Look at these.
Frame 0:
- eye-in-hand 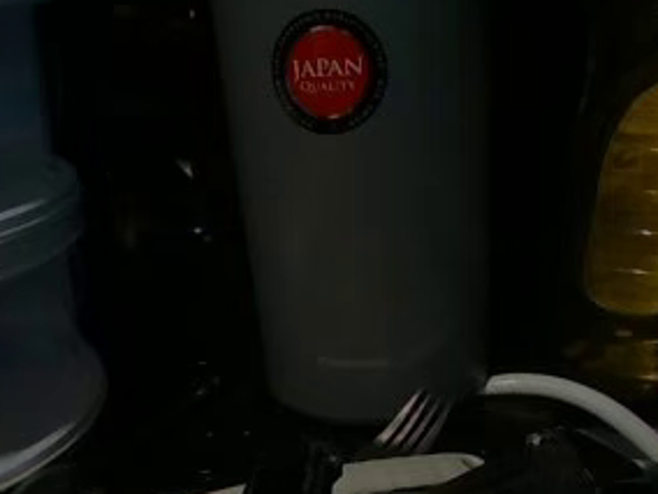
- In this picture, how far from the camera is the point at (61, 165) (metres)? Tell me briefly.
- Around 0.442 metres.
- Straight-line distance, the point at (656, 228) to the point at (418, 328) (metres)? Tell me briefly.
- Estimated: 0.139 metres.
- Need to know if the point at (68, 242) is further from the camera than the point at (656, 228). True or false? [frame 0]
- false
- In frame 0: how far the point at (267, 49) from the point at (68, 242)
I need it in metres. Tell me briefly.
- Roughly 0.114 metres.
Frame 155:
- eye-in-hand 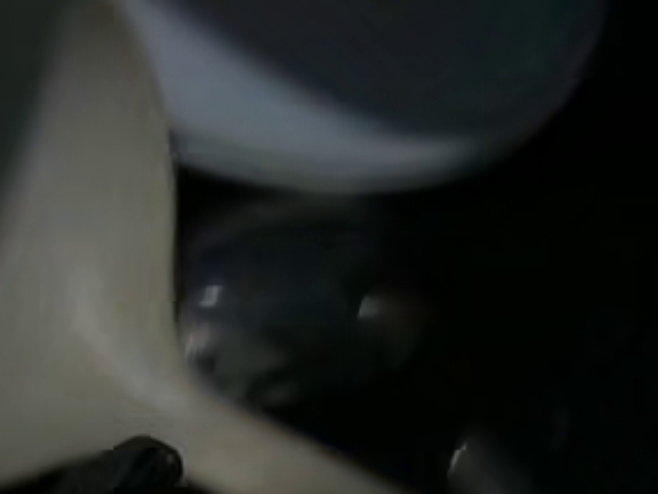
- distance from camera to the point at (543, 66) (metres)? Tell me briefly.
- I'd say 0.239 metres.
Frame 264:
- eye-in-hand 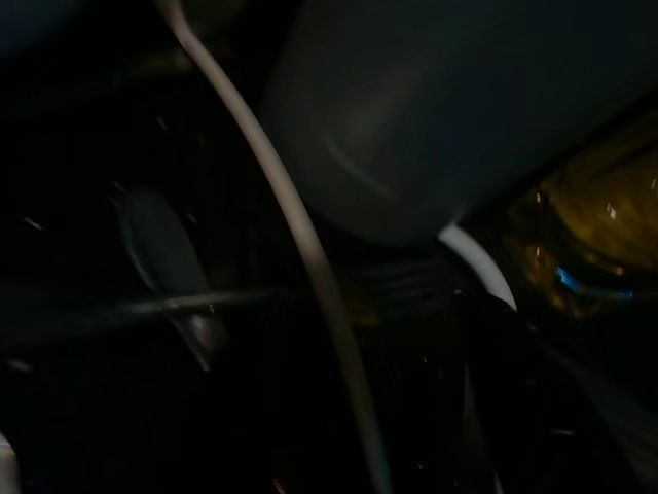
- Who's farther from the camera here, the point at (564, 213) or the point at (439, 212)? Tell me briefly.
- The point at (564, 213) is the more distant one.
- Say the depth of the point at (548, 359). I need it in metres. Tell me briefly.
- That's 0.076 metres.
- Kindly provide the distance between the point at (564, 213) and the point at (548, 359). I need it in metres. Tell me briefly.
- Close to 0.187 metres.
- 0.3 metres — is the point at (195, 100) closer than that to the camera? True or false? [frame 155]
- true
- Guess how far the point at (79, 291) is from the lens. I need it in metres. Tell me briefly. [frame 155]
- Depth: 0.140 metres.
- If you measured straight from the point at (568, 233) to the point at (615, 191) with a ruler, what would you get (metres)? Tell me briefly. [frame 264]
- It's about 0.032 metres.
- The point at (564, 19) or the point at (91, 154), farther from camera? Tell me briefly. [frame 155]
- That would be the point at (564, 19).
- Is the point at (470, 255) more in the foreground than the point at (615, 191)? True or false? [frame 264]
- true
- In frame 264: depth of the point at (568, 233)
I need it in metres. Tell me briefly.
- I'd estimate 0.238 metres.
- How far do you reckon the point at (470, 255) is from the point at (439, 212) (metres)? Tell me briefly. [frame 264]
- Around 0.047 metres.
